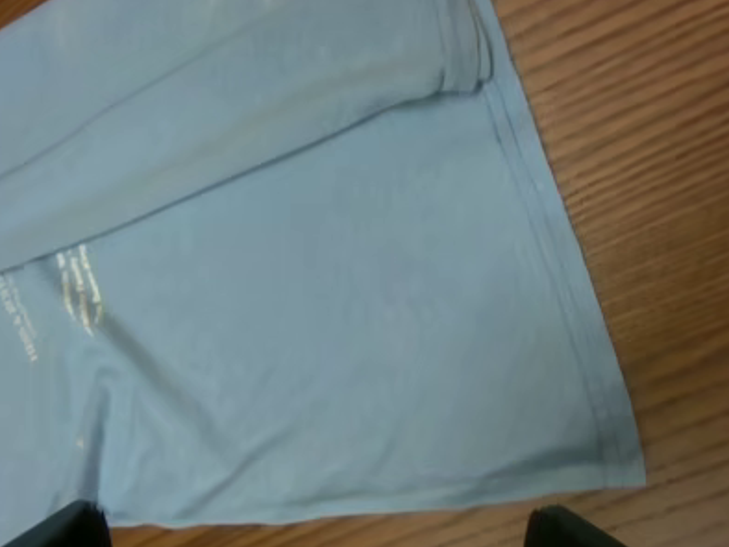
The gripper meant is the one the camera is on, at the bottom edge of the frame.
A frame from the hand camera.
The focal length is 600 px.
Relative to the jaws, the side-to-side position of the blue T-shirt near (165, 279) is 0.084 metres left.
Measured along the approach axis, the fingertips are short of the blue T-shirt by 0.239 metres.
